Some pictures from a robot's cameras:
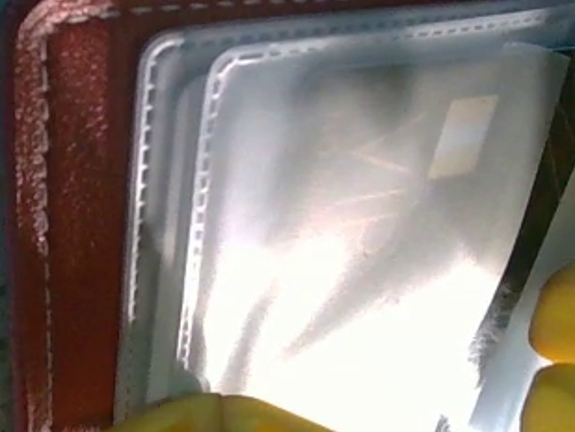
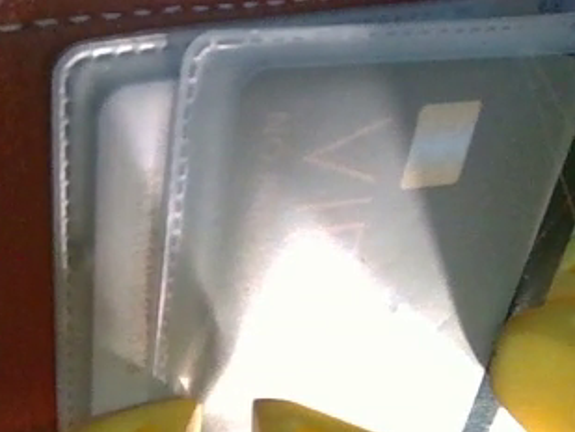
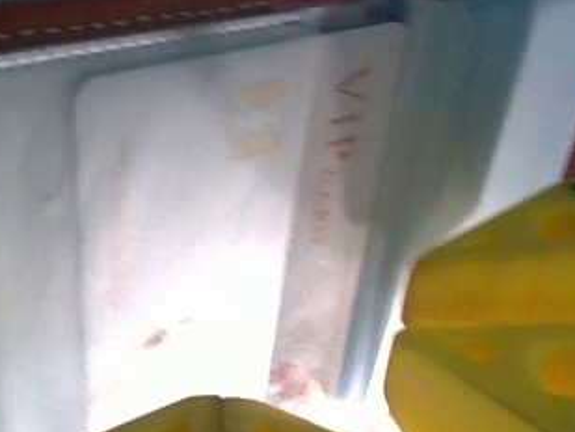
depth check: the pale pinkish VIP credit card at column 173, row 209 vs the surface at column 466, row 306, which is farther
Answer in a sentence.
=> In terms of distance to the camera, between the pale pinkish VIP credit card at column 173, row 209 and the surface at column 466, row 306 the larger belongs to the surface at column 466, row 306.
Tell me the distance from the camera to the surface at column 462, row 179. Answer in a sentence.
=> The camera's distance to the surface at column 462, row 179 comes out to 15.0 cm.
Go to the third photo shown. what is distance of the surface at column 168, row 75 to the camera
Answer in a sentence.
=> The range from the camera to the surface at column 168, row 75 is 9.3 cm.
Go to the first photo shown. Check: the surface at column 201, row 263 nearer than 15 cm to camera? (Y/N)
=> Y
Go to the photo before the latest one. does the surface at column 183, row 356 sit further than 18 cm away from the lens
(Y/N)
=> N
